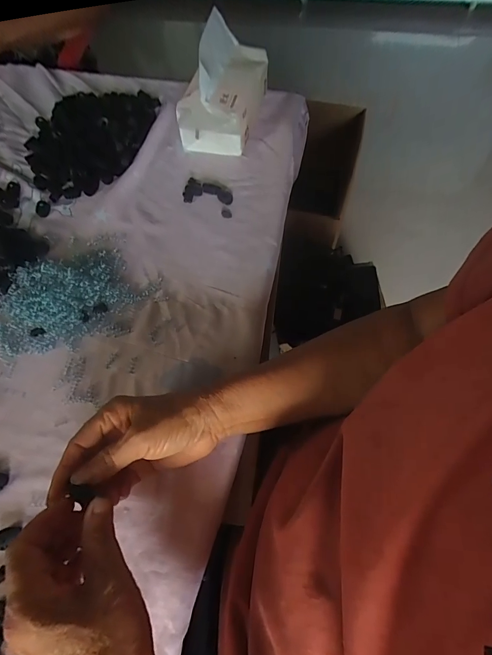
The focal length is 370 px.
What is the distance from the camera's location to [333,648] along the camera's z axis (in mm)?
213

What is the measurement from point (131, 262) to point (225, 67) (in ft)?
1.00

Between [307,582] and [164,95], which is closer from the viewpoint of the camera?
[307,582]

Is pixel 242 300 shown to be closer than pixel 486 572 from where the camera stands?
No

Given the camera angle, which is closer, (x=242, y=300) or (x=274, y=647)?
(x=274, y=647)

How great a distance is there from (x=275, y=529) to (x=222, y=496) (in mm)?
86

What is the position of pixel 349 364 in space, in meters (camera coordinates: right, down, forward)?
(0.094, 0.034, 0.331)

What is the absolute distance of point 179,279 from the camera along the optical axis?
43.5 cm

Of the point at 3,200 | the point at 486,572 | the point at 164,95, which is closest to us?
the point at 486,572

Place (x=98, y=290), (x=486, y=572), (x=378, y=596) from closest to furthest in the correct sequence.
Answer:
1. (x=486, y=572)
2. (x=378, y=596)
3. (x=98, y=290)

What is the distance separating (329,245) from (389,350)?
18.91 inches

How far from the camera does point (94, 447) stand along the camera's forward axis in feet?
0.98

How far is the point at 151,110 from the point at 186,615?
0.64 meters

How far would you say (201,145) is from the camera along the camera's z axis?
51.8 cm

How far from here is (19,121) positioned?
57.9 centimetres

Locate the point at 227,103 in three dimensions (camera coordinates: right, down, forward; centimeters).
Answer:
(-2.4, -29.3, 48.2)

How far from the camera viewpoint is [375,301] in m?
0.79

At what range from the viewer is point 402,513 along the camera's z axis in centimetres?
19.2

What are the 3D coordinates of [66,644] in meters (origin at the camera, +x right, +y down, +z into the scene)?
(-0.102, 0.180, 0.206)

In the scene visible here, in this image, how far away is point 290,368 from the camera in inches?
12.94

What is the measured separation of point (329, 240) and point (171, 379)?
20.07 inches

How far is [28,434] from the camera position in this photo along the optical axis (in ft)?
1.20

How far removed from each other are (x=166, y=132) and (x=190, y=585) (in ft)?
1.85
